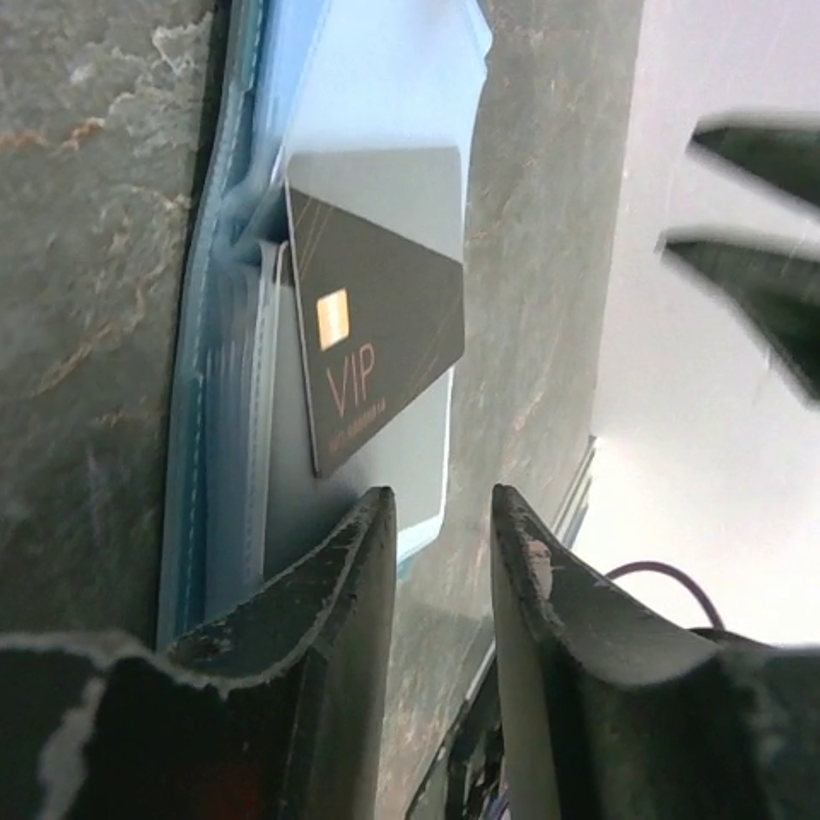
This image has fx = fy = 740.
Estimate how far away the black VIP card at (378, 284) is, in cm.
14.5
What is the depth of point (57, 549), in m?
0.095
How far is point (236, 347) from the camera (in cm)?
11.0
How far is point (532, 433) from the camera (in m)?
0.392
